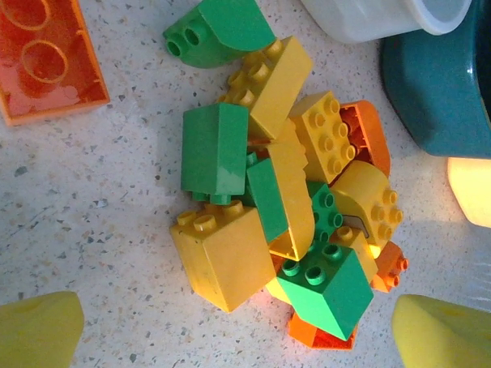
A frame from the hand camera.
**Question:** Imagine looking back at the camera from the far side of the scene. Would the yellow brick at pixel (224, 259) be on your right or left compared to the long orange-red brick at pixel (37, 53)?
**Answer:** left

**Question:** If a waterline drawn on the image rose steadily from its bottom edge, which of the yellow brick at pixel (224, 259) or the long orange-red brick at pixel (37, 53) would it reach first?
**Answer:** the yellow brick

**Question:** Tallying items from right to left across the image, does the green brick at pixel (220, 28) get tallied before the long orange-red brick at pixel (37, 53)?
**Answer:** yes

